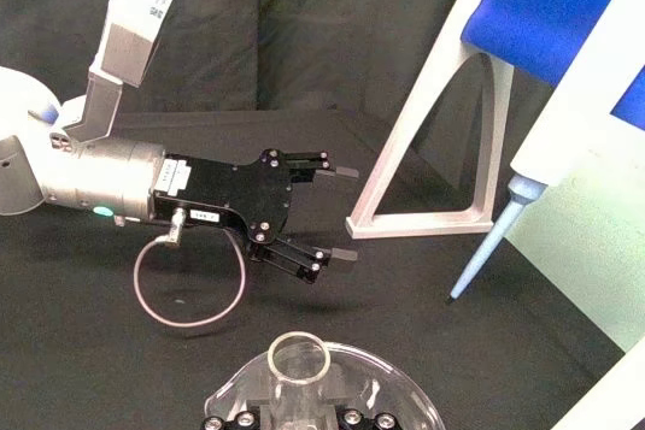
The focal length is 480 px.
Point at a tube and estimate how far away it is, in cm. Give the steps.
Location: (298, 355)
Opposite edges: (269, 403), (322, 403)
Apparent size = 322 - 269 = 53 px
Real size ~ 1.6 cm
Distance from the camera = focal length * real size / apparent size = 480 * 1.6 / 53 = 14.5 cm
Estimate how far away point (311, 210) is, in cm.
54.1
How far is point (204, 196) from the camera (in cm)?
33.6
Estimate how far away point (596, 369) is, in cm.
38.3
